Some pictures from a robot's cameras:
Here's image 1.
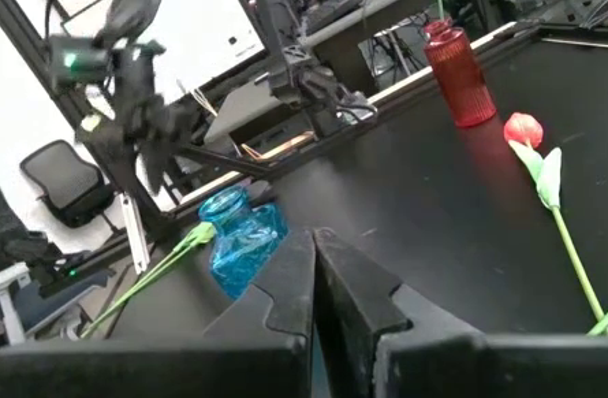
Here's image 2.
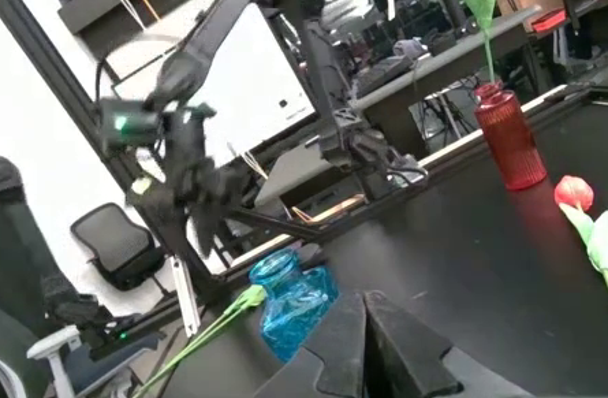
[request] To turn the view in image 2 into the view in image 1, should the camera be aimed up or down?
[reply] down
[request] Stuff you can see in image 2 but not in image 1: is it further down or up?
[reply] up
